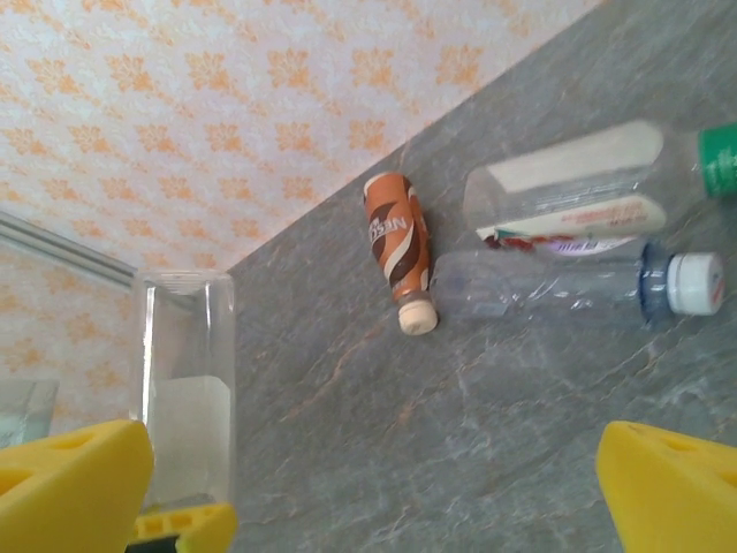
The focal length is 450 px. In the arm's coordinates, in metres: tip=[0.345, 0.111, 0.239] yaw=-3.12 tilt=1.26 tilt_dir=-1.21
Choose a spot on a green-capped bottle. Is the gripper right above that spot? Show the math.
Green-capped bottle: pixel (587, 183)
Spot straight below the gripper: (702, 545)
Offset right in the picture ≈ 0.029 m (measured in the arm's xy plane; from this camera angle, the point appears left of the landing spot)
Offset up in the picture ≈ 0.188 m
Picture right, in the arm's axes = (cos(yaw), sin(yaw)) = (cos(-3.12), sin(-3.12)) = (-1.000, -0.022)
Picture up, in the arm's axes = (-sin(yaw), cos(yaw)) = (0.022, -1.000)
Move = offset right × picture right + offset up × picture up = 0.029 × (-1.000, -0.022) + 0.188 × (0.022, -1.000) = (-0.025, -0.189) m
New position = tip + move = (0.345, 0.111) + (-0.025, -0.189) = (0.320, -0.078) m
Distance to move = √((-0.025)² + (-0.189)²) = 0.191 m
Lined up (within 0.02 m)? 0.191 ≥ 0.02, so no
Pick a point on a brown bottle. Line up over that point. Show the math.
Brown bottle: pixel (397, 248)
Spot straight below the gripper: (702, 545)
Offset right in the picture ≈ -0.137 m
Offset up in the picture ≈ 0.240 m
Picture right, in the arm's axes = (cos(yaw), sin(yaw)) = (cos(-3.12), sin(-3.12)) = (-1.000, -0.022)
Picture up, in the arm's axes = (-sin(yaw), cos(yaw)) = (0.022, -1.000)
Move = offset right × picture right + offset up × picture up = -0.137 × (-1.000, -0.022) + 0.240 × (0.022, -1.000) = (0.142, -0.237) m
New position = tip + move = (0.345, 0.111) + (0.142, -0.237) = (0.487, -0.126) m
Distance to move = √(0.142² + (-0.237)²) = 0.276 m
Lined up already (within 0.02 m)? 0.276 ≥ 0.02, so no
